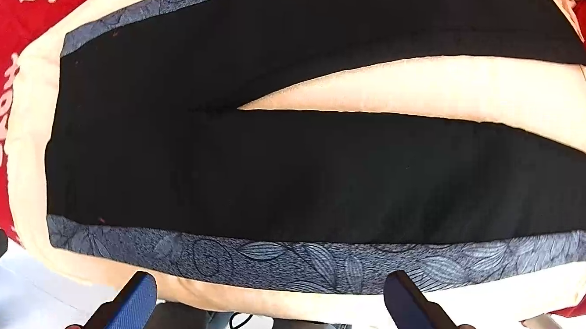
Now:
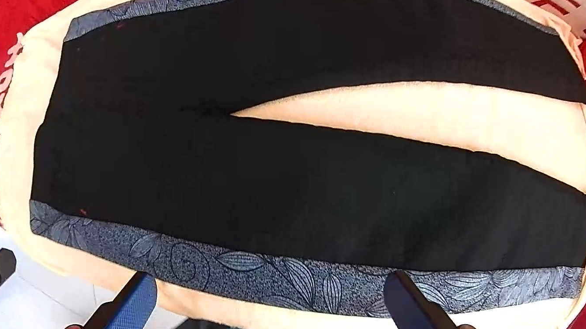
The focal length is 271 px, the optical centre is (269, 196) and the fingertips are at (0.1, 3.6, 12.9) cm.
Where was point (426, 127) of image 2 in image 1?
[430, 102]
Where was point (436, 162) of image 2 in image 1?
[443, 136]
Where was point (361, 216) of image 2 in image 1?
[375, 195]
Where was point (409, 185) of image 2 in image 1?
[419, 161]
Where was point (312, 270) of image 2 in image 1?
[333, 252]
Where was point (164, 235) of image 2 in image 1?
[185, 233]
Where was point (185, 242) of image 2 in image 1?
[206, 238]
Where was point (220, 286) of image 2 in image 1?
[245, 277]
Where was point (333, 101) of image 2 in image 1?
[337, 85]
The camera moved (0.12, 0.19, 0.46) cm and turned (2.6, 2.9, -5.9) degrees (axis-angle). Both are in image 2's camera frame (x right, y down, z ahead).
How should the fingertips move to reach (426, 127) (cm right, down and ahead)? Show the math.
Same point in image 1: (430, 102)
Lens distortion: too large to triangulate
Depth: about 21.9 cm
Right of the camera: about 14.9 cm
Down from the camera: about -6.6 cm
From the fingertips = (right, down, depth) - fingertips = (14.9, -6.6, 21.9) - (0.1, 3.6, 12.9) = (14.8, -10.2, 9.0) cm
Between the fingers? no
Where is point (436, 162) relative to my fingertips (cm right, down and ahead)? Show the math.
Same point in image 1: (443, 136)
Lens distortion: too large to triangulate
Depth: about 20.6 cm
Right of the camera: about 14.9 cm
Down from the camera: about -3.0 cm
From the fingertips = (right, down, depth) - fingertips = (14.9, -3.0, 20.6) - (0.1, 3.6, 12.9) = (14.8, -6.6, 7.7) cm
Between the fingers? no
